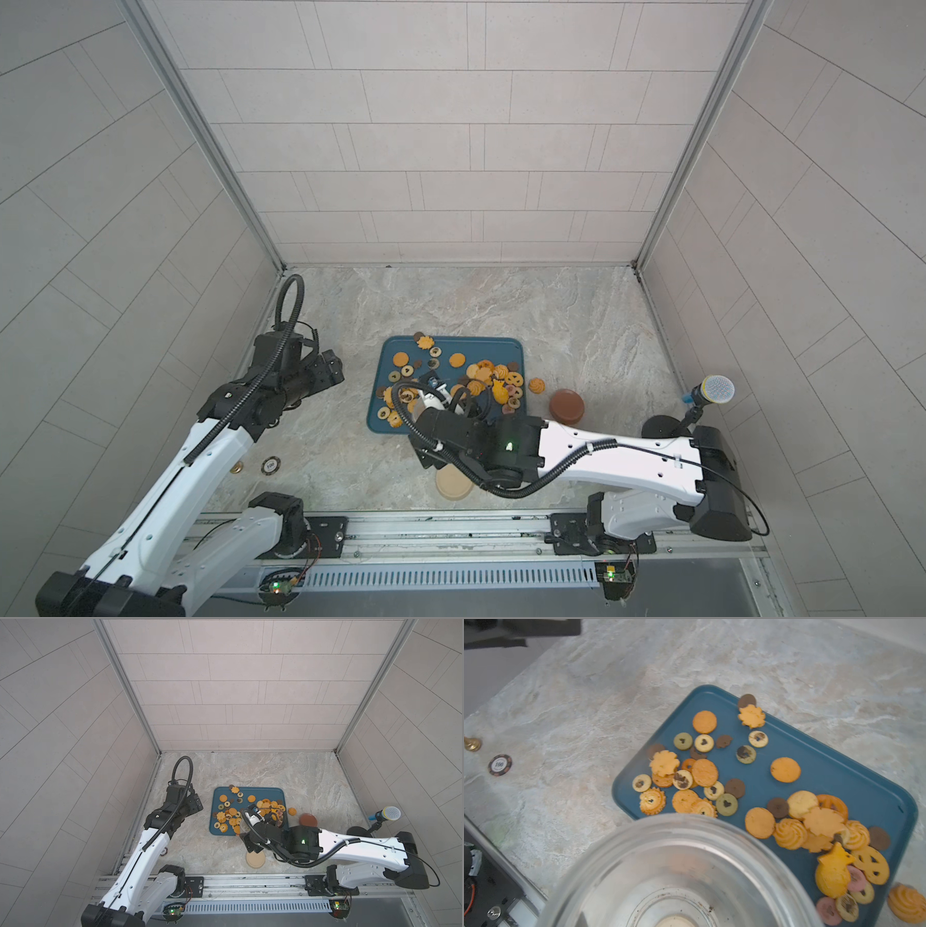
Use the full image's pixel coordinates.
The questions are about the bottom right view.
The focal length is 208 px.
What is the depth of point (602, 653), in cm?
44.9
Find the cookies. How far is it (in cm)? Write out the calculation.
Location: (822, 822)
Edge pixels: (822, 835), (828, 808)
Apparent span = sqrt((828 - 822)^2 + (835 - 808)^2) = 28 px
True span ≈ 3.6 cm
Distance from the camera = focal length * true span / apparent span = 208 * 3.6 / 28 = 26.7 cm
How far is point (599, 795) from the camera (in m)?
0.342
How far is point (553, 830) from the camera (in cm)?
32.7
